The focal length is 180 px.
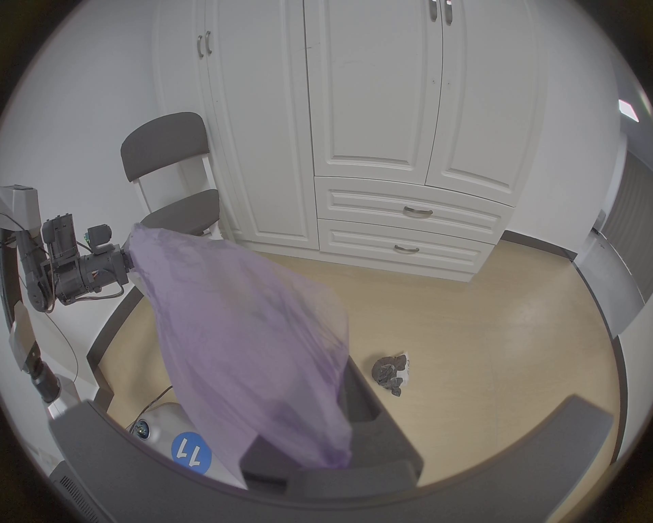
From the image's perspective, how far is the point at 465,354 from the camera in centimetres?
51.7

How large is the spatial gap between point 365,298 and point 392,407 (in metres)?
0.43

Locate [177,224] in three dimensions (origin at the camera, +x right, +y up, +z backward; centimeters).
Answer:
(-45.7, 11.4, -43.3)

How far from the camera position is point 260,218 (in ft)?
2.69

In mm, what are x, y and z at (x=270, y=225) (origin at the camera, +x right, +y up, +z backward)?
(-276, 180, -837)

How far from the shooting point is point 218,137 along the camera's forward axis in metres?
0.57

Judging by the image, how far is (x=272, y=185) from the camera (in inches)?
26.89

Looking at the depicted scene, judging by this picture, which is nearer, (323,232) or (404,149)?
(404,149)

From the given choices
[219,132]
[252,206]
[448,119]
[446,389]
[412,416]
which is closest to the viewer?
[448,119]

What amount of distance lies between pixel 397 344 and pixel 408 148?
67.1 cm

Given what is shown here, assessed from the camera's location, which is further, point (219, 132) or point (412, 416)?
point (219, 132)

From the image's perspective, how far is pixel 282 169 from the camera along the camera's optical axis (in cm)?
62.5

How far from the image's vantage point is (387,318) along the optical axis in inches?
26.30

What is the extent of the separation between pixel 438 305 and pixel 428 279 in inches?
6.11

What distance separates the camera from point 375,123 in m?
0.45

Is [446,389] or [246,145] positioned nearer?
[446,389]

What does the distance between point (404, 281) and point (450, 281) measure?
260mm

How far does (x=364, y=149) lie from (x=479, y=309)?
84.6cm

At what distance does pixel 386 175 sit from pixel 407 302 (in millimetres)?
520

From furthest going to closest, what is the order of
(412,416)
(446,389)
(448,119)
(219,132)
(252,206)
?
(252,206)
(219,132)
(446,389)
(412,416)
(448,119)

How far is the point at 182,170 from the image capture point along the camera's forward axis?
709mm

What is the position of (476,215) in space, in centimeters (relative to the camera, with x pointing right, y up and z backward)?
(57.1, 17.9, -53.4)

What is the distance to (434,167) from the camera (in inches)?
19.05
